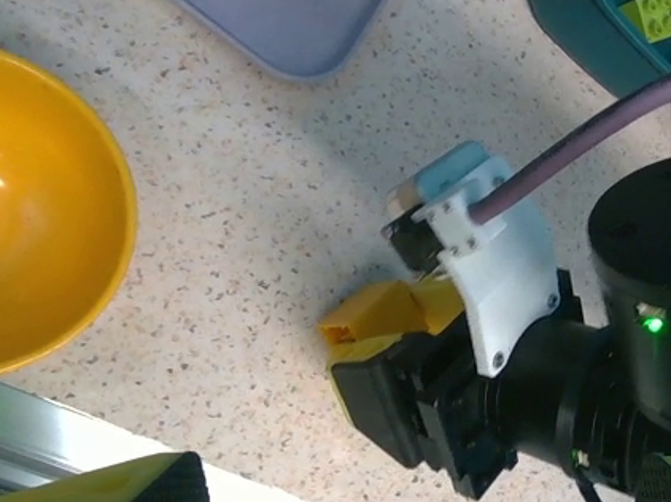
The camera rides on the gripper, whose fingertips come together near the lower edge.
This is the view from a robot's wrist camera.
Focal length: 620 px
[request] Do I correct left or right to get aligned with the bowl @ (0, 197)?
A: left B: right
[reply] A
[request] Report the depth value at the bowl @ (0, 197).
A: 5.2 inches B: 2.8 inches C: 9.6 inches
[reply] C
